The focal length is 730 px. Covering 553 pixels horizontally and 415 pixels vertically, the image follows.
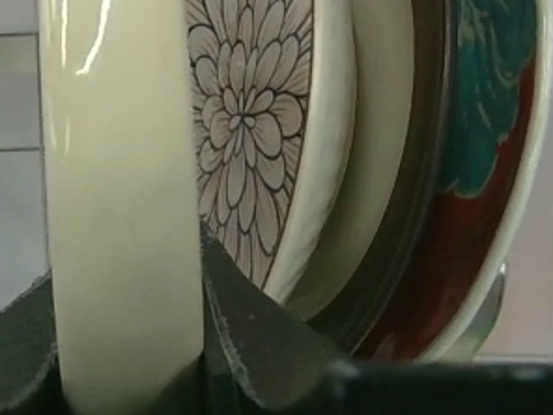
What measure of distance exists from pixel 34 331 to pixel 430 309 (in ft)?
0.501

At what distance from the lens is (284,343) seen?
0.284ft

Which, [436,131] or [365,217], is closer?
[436,131]

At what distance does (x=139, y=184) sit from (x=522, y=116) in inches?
5.82

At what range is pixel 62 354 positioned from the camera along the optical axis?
7.8 centimetres

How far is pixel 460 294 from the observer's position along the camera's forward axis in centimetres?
21.4

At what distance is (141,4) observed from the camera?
77 millimetres

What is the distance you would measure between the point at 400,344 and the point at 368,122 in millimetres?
65

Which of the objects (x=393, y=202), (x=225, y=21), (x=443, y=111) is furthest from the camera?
(x=225, y=21)

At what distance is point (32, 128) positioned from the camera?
452mm

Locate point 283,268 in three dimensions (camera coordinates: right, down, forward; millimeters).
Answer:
(1, 17, 209)

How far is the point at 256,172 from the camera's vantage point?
27.0cm

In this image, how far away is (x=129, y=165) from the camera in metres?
0.078

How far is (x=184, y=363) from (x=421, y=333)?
15.0 centimetres

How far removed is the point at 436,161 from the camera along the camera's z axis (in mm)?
189

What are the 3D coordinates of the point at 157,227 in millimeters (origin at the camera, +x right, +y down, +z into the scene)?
(-13, 2, 80)

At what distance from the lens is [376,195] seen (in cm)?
21.4

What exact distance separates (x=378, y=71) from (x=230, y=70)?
97 mm

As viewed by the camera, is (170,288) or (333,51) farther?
(333,51)

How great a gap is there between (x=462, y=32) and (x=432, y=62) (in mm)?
44

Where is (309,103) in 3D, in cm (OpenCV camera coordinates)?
(0.8, -2.7, 18.8)

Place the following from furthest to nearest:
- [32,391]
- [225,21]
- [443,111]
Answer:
[225,21] > [443,111] > [32,391]

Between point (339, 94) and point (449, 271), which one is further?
point (449, 271)
